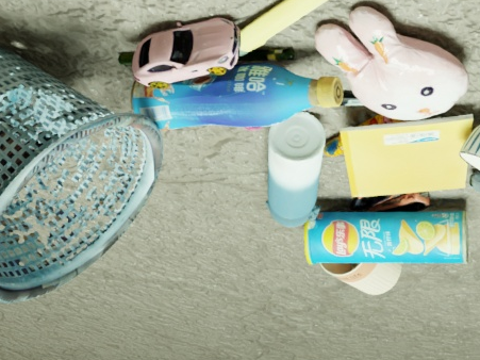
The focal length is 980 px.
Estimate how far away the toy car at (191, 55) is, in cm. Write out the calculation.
Edges: (131, 62), (239, 40)
Real size across the line of sight ~ 10.6 cm
Apparent size = sqrt((239 - 131)**2 + (62 - 40)**2) = 110 px
Depth = focal length * real size / apparent size = 980 * 10.6 / 110 = 94.4 cm
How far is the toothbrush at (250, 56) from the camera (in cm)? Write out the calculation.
Edges: (117, 58), (296, 53)
Real size across the line of sight ~ 18.2 cm
Apparent size = sqrt((296 - 117)**2 + (58 - 53)**2) = 179 px
Depth = focal length * real size / apparent size = 980 * 18.2 / 179 = 99.6 cm
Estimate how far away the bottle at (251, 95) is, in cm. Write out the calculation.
Edges: (132, 97), (345, 93)
Real size across the line of sight ~ 21.5 cm
Apparent size = sqrt((345 - 132)**2 + (97 - 93)**2) = 213 px
Depth = focal length * real size / apparent size = 980 * 21.5 / 213 = 98.9 cm
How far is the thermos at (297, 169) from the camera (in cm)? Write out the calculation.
Edges: (297, 113), (297, 226)
Real size across the line of sight ~ 13.6 cm
Apparent size = 226 - 113 = 113 px
Depth = focal length * real size / apparent size = 980 * 13.6 / 113 = 117.9 cm
